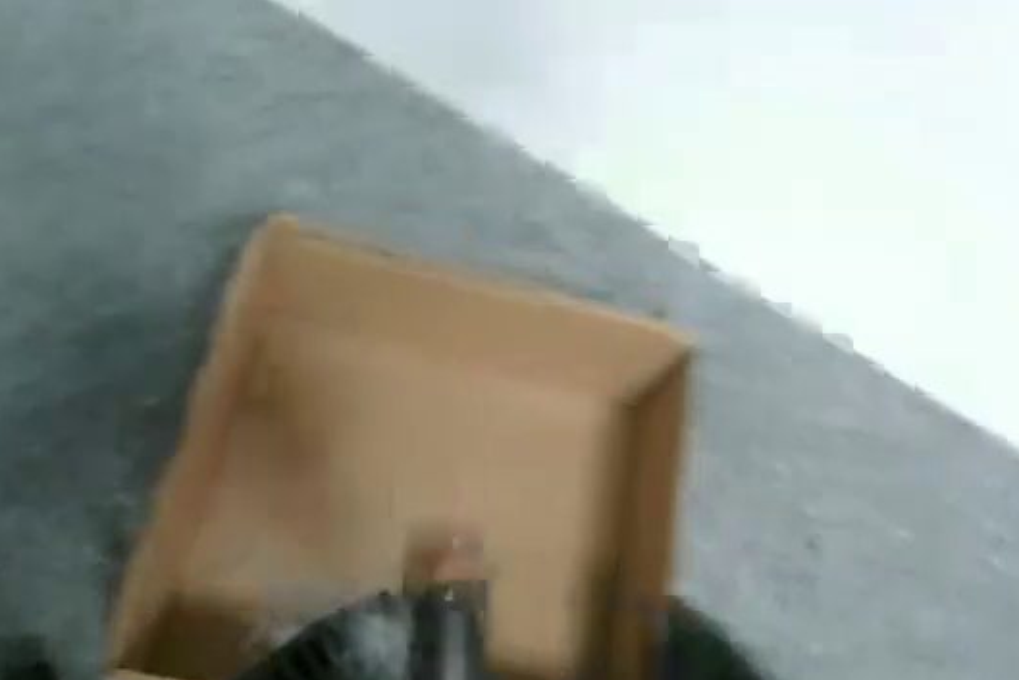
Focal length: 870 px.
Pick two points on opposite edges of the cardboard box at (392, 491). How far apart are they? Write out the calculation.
Real size ≈ 16.1 cm
Opposite edges: (176, 453), (673, 541)
Size in pixels = sqrt((673 - 176)^2 + (541 - 453)^2) = 505 px
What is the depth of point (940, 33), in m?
0.275
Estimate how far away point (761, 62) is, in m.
0.312
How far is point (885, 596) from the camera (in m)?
0.340
